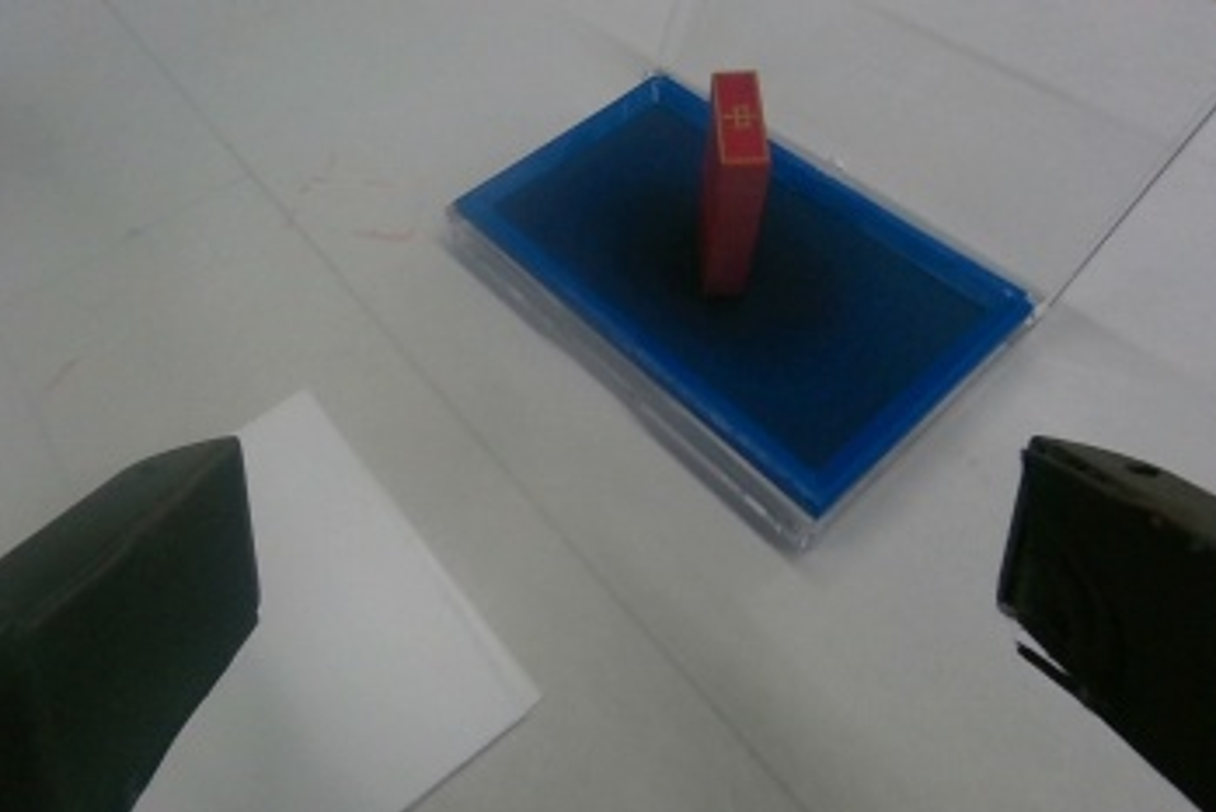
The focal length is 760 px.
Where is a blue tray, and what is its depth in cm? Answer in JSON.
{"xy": [810, 367], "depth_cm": 18.1}
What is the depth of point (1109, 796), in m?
0.144
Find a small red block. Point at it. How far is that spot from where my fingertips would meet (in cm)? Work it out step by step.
Where the fingertips would meet: at (616, 461), depth ≈ 11.2 cm
Small red block: at (733, 179), depth ≈ 16.1 cm
Forward = object depth - fingertip depth = 16.1 - 11.2 = 4.9 cm
Right of the fingertips ≈ 2.9 cm
Down from the fingertips ≈ -5.7 cm
Distance = √(forward² + right² + down²) = √(4.9² + 2.9² + (-5.7)²) = 8.1 cm
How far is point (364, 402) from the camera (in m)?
0.205
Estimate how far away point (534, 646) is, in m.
0.167
